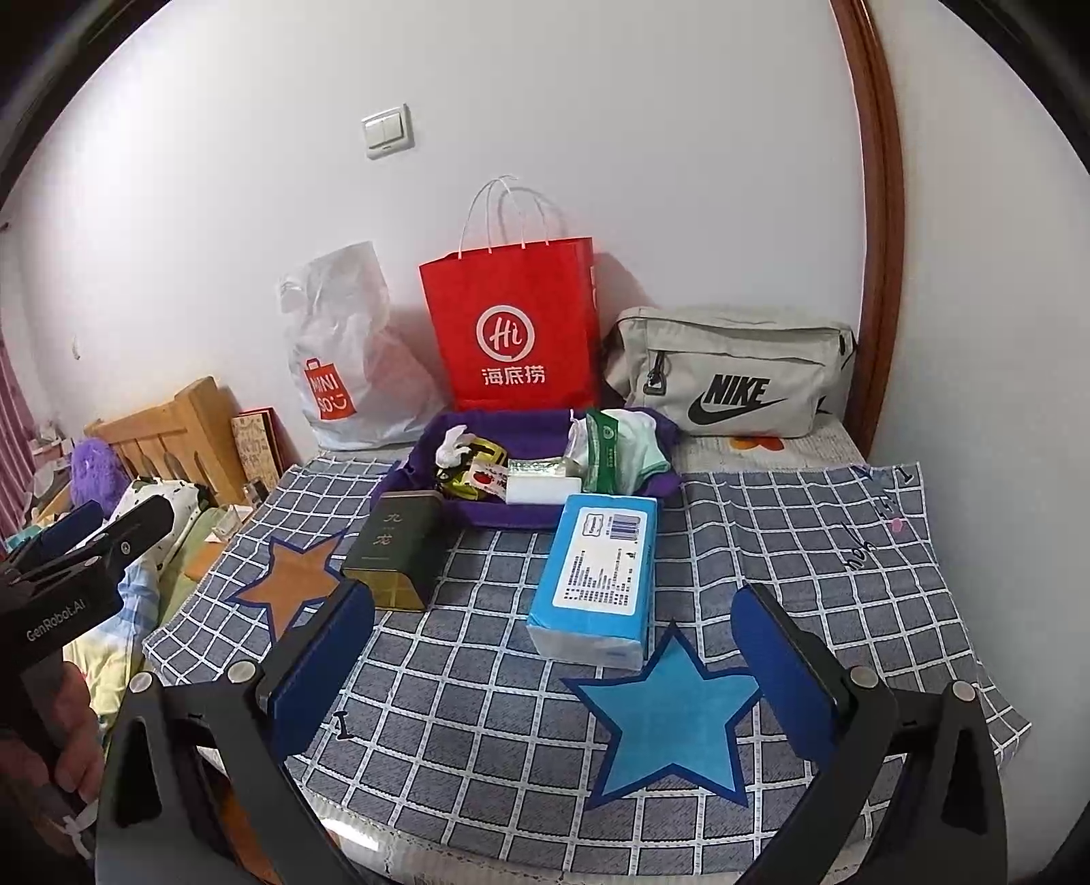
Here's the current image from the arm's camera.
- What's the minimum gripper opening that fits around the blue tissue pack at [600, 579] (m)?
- 0.092 metres
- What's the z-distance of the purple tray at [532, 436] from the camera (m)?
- 0.618 metres
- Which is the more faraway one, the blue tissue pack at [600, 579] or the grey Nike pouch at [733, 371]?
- the grey Nike pouch
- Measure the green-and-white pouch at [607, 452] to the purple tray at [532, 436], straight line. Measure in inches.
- 6.7 inches
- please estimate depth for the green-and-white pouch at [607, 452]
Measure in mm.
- 479 millimetres
